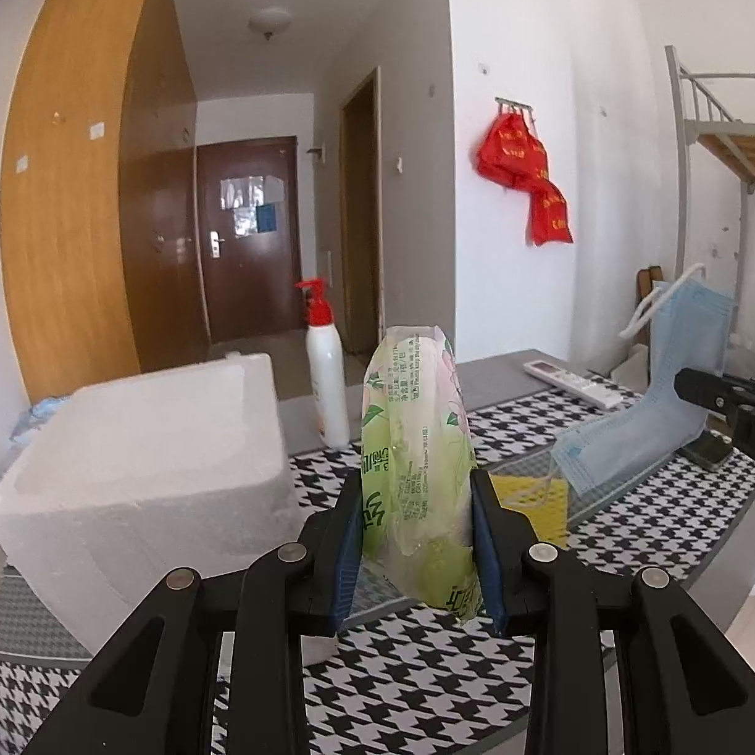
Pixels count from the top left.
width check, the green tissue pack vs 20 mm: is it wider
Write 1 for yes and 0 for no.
1
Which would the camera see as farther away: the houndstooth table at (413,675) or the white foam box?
The houndstooth table.
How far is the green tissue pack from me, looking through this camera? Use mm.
102 mm.
